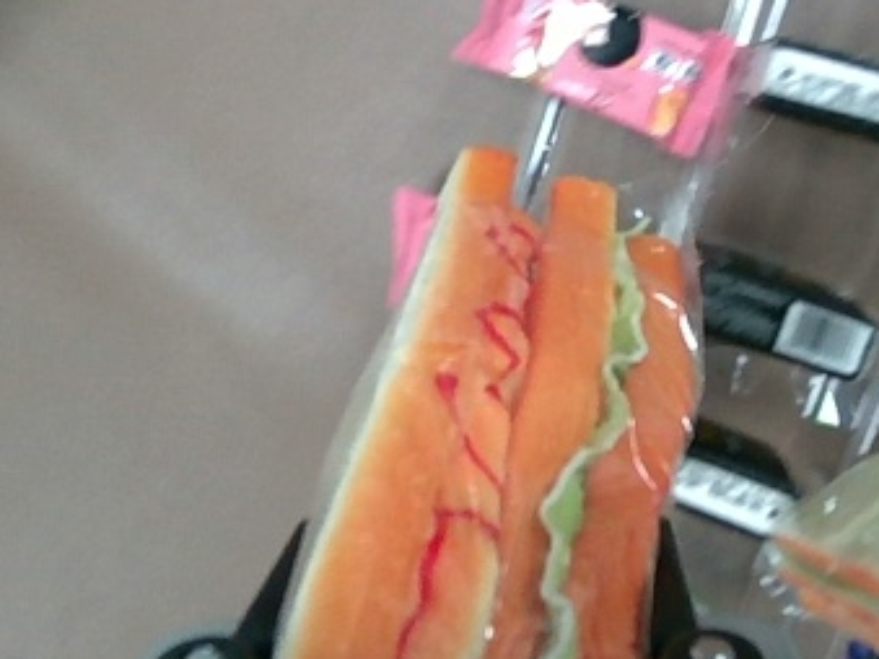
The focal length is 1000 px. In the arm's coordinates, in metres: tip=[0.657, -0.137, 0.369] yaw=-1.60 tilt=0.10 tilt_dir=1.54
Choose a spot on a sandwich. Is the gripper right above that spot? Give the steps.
Sandwich: at (488, 502)
Going straight down, the gripper lands at: (490, 559)
Offset right in the image ≈ 0.004 m
Offset up in the image ≈ 0.019 m
Image right, in the arm's axes = (cos(yaw), sin(yaw)) = (cos(-1.60), sin(-1.60)) = (-0.029, -1.000)
Image up, in the arm's axes = (-sin(yaw), cos(yaw)) = (1.000, -0.029)
Move = offset right × image right + offset up × image up = 0.004 × (-0.029, -1.000) + 0.019 × (1.000, -0.029) = (0.019, -0.005) m
Goal = tip + move = (0.657, -0.137) + (0.019, -0.005) = (0.676, -0.142) m
Length of the move = √(0.019² + (-0.005)²) = 0.01965 m
Lined up (within 0.02 m)? 0.01965 < 0.02, so yes
